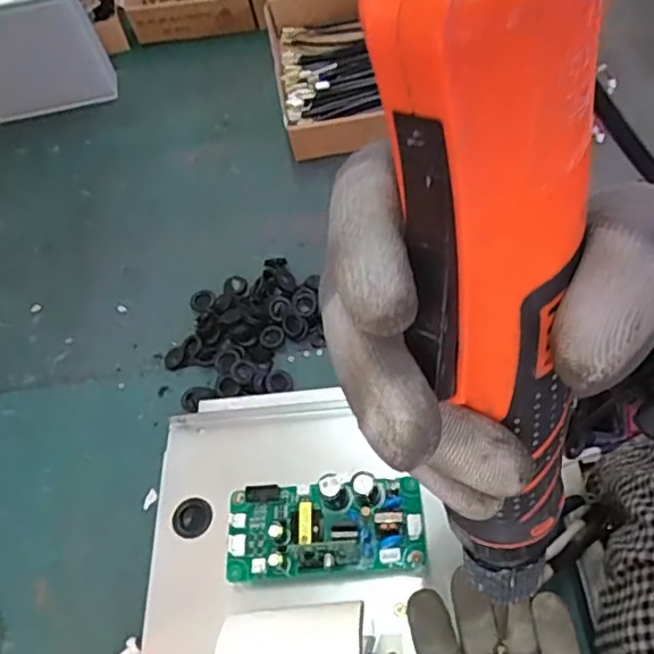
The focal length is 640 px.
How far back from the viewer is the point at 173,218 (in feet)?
2.496

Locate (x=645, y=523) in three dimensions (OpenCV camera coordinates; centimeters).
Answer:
(21.2, 13.1, 40.2)

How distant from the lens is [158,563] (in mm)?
420

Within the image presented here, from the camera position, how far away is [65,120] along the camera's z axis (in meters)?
0.887

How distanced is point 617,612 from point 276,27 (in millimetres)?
820

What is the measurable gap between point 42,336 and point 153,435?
0.181 meters

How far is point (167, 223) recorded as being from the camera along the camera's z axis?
2.493ft

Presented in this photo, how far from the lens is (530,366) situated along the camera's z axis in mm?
151

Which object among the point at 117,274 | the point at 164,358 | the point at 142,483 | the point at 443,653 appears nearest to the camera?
the point at 443,653

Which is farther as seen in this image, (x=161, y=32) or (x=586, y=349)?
(x=161, y=32)

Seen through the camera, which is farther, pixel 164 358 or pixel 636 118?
pixel 636 118

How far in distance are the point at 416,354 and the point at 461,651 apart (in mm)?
213

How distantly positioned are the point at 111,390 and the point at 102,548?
0.508 feet

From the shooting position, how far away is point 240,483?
1.413ft

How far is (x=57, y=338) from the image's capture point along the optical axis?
0.702m

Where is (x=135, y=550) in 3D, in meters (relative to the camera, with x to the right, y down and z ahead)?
(-0.166, 0.196, 0.576)

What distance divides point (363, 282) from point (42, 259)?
71.9 cm

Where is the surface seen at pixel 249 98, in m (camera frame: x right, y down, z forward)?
(-0.101, -0.303, 0.863)

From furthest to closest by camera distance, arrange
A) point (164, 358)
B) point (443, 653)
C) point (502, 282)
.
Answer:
point (164, 358) → point (443, 653) → point (502, 282)

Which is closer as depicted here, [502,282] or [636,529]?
[502,282]

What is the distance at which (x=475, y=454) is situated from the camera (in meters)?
0.158

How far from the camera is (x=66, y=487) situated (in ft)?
2.016

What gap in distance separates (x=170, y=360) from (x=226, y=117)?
0.361 m
